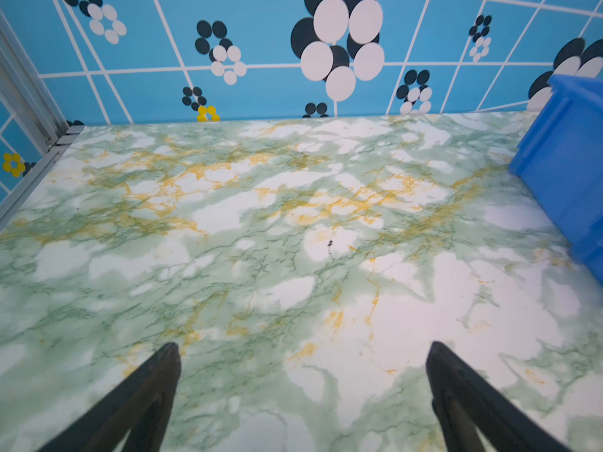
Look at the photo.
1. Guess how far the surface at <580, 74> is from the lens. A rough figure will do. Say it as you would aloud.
fifty-four centimetres
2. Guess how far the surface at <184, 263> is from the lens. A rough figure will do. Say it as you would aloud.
twenty-four centimetres
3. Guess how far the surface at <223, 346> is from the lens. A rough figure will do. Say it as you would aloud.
nineteen centimetres
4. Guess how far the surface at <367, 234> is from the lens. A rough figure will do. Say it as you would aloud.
twenty-eight centimetres
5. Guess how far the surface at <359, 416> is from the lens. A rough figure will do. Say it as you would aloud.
seventeen centimetres
